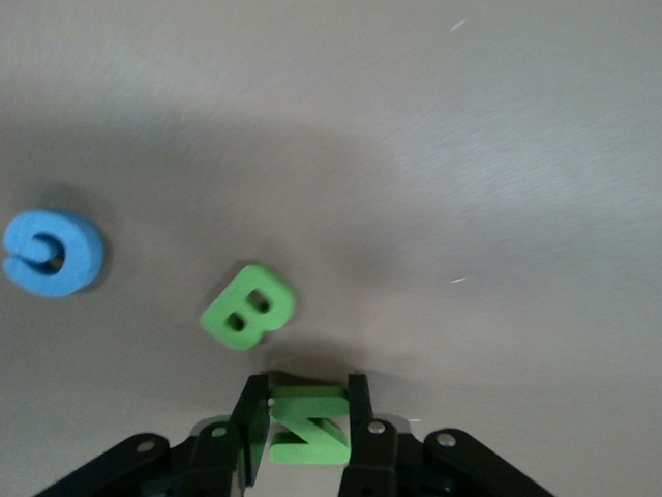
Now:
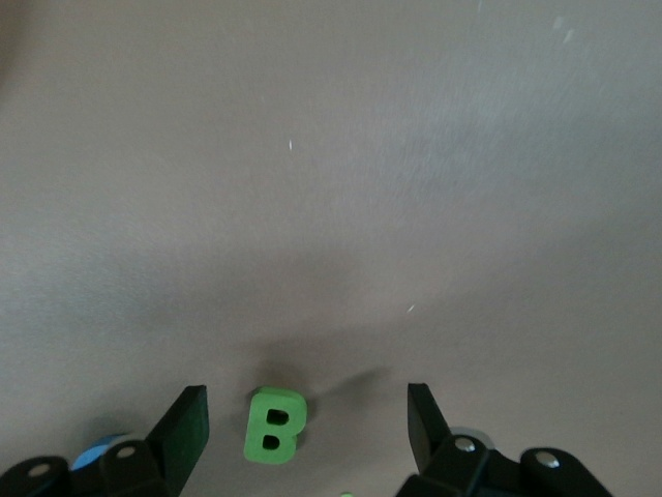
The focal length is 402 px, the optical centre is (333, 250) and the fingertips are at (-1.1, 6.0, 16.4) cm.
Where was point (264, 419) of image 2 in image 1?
[244, 294]
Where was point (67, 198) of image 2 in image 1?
out of view
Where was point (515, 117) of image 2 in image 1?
out of view
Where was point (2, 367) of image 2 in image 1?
out of view
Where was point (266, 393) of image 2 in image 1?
[261, 272]
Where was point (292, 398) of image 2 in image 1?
[284, 292]
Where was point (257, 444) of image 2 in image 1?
[220, 315]
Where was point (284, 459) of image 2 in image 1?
[239, 346]
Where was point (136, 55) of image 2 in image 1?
out of view
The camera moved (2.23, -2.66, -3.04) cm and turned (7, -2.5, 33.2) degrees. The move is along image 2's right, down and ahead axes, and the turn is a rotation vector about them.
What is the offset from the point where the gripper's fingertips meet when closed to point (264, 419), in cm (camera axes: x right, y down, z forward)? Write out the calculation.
Match in image 1: (244, 294)
Lens distortion: small
Corrected for the turn = (244, 294) rotated by (-7, 2.5, -33.2) degrees = (312, 379)
Disparity in x = 312 - 264 = 48 px
Pixels from centre = 312 - 333 = -21 px
Depth = (focal length * move right - pixels from centre * move ahead) / disparity = (402 * 2.23 - (-21) * (-3.04)) / 48 = (896.46 - 63.84) / 48 = 832.62 / 48 = 17.3 cm
Right of the camera = (x - centre x) * depth / focal length = (264 - 333) * 17.3 / 402 = -3.0 cm
Down from the camera = (y - centre y) * depth / focal length = (419 - 250) * 17.3 / 402 = 7.3 cm
From the fingertips = (right, down, depth) - fingertips = (-3.0, 7.3, 17.3) - (-1.1, 6.0, 16.4) = (-1.9, 1.3, 0.9) cm
Between the fingers? maybe
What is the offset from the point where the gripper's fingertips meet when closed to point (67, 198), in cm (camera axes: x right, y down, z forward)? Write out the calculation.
Match in image 1: out of view, so can't triangulate
Depth ≈ 16.7 cm
Right of the camera ≈ -11.2 cm
Down from the camera ≈ -2.2 cm
From the fingertips = (right, down, depth) - fingertips = (-11.2, -2.2, 16.7) - (-1.1, 6.0, 16.4) = (-10.1, -8.2, 0.3) cm
Between the fingers? no
